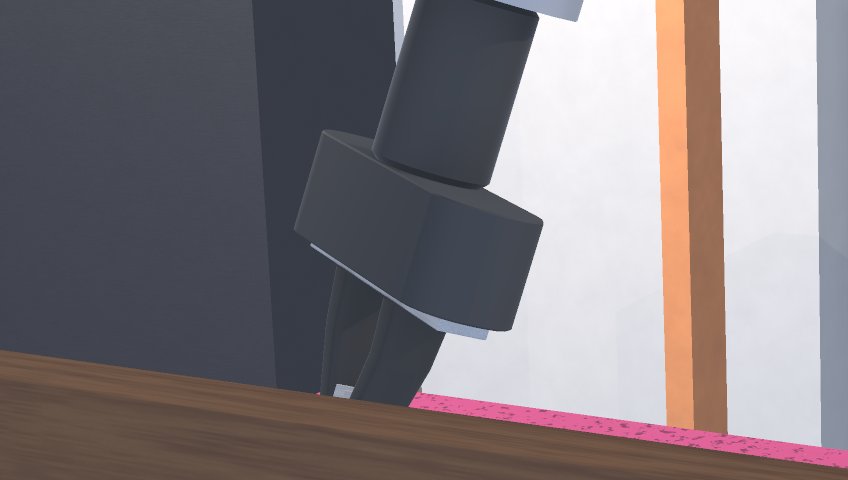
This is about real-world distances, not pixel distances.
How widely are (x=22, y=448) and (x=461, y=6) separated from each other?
447mm

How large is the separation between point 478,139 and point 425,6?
5.8 centimetres

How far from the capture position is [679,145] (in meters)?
3.377

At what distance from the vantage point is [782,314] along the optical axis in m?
4.021

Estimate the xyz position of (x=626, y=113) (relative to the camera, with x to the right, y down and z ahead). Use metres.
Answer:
(0.332, -0.207, 4.094)

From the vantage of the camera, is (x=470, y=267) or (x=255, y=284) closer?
(x=470, y=267)

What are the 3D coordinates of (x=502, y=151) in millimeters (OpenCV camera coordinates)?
(133, -150, 4239)

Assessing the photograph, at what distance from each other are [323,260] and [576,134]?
0.476 meters

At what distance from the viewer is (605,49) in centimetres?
408.9

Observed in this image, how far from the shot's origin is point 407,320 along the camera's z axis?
1.012 m

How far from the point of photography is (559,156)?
4.181 m

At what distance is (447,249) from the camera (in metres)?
0.970

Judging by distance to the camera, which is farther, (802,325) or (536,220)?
(802,325)

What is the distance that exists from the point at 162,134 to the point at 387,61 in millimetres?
420

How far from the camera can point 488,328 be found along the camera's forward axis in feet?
3.211

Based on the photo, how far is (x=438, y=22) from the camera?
100.8cm

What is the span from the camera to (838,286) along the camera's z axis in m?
4.042

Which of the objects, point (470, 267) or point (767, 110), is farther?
point (767, 110)

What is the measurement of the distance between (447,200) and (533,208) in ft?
10.713

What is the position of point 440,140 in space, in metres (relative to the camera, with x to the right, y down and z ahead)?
(0.007, -0.040, 1.010)

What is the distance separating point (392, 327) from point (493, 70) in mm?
112
